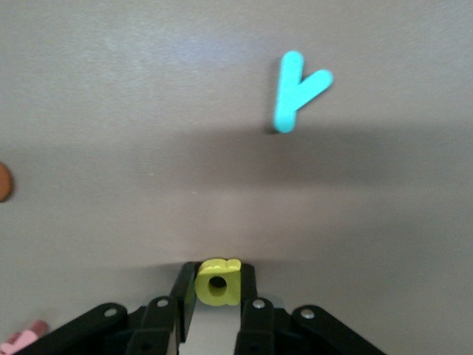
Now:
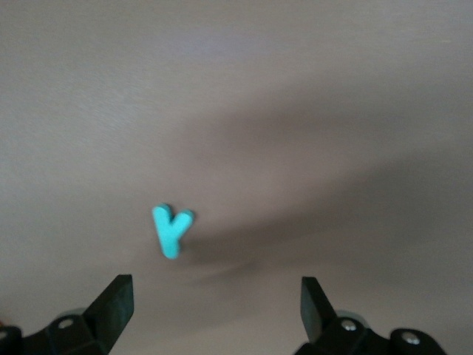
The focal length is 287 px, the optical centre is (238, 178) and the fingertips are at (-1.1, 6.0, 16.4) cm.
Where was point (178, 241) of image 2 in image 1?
[297, 111]
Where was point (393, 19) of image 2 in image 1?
out of view
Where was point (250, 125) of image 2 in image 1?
out of view
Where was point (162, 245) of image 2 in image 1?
[276, 108]
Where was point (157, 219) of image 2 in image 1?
[286, 69]
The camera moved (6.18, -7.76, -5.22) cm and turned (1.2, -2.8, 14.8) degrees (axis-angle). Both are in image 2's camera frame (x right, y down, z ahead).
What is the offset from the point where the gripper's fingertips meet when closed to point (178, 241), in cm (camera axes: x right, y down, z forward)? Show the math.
In image 1: (297, 111)
Lens distortion: small
With the camera's turn undone = (297, 111) rotated by (-1.2, 2.8, -14.8) degrees = (293, 102)
Disparity in y = 102 - 241 = -139 px
Pixels from centre = 102 - 178 = -76 px
Depth = (focal length * move down - pixels from centre * move ahead) / disparity = (287 * (-7.76) - (-76) * (-5.22)) / (-139) = (-2227.12 - 396.72) / (-139) = -2623.84 / (-139) = 18.9 cm
Right of the camera = (x - centre x) * depth / focal length = (178 - 238) * 18.9 / 287 = -4.0 cm
Down from the camera = (y - centre y) * depth / focal length = (241 - 178) * 18.9 / 287 = 4.1 cm
Offset = (right, down, depth) - fingertips = (-4.0, 4.1, 18.9) - (-1.1, 6.0, 16.4) = (-2.9, -1.9, 2.5) cm
If I closed now, would that point be between the fingertips? no
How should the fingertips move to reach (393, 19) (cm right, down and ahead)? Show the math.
In image 1: out of view, so can't triangulate
Depth by eye: about 15.6 cm
Right of the camera: about 8.6 cm
Down from the camera: about -8.8 cm
Offset = (right, down, depth) - fingertips = (8.6, -8.8, 15.6) - (-1.1, 6.0, 16.4) = (9.7, -14.8, -0.8) cm
If I closed now, would that point be between the fingertips? no
